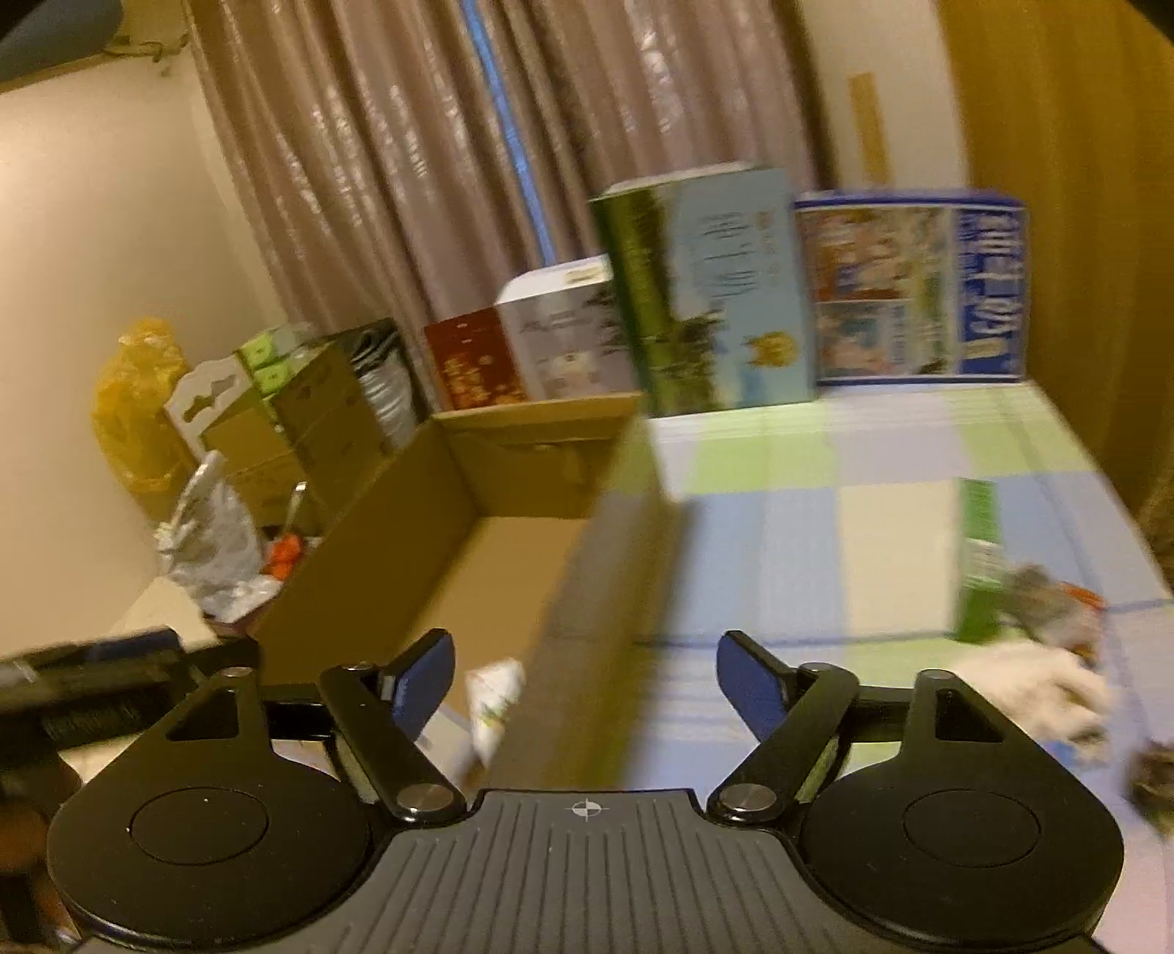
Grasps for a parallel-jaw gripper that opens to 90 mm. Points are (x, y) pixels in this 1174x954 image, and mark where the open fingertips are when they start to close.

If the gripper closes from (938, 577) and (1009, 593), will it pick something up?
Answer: Yes

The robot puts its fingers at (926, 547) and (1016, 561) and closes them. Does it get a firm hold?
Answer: Yes

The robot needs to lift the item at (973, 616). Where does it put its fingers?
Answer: [[930, 565], [1011, 564]]

